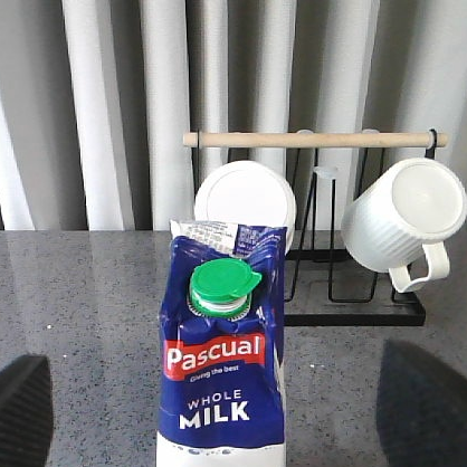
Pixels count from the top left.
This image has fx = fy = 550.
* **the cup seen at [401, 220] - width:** 11.1 cm
